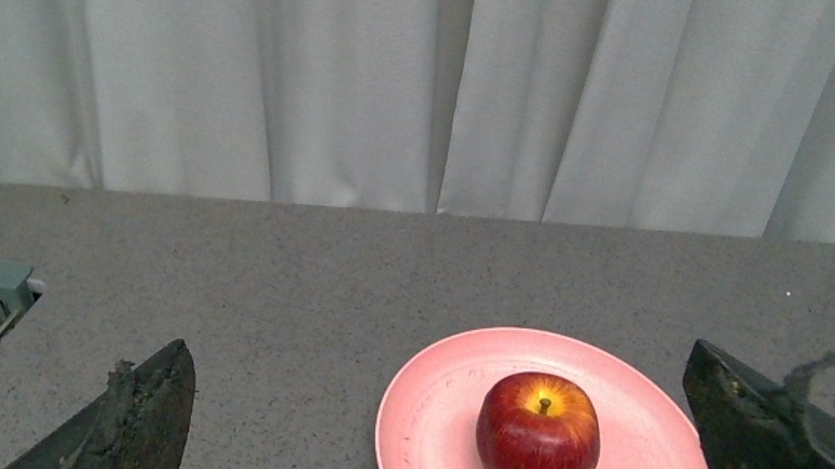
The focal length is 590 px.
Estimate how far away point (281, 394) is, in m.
0.462
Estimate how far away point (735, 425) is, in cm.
8.6
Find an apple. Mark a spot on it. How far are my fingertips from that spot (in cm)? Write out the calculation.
Where the fingertips would meet: at (438, 358), depth ≈ 10.2 cm
Apple: at (538, 438), depth ≈ 35.0 cm
Ahead = object depth − fingertip depth = 35.0 − 10.2 = 24.8 cm
Right of the fingertips ≈ 8.5 cm
Down from the fingertips ≈ 9.3 cm
Distance = √(ahead² + right² + down²) = √(24.8² + 8.5² + 9.3²) = 27.8 cm
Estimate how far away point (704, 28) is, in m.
0.587
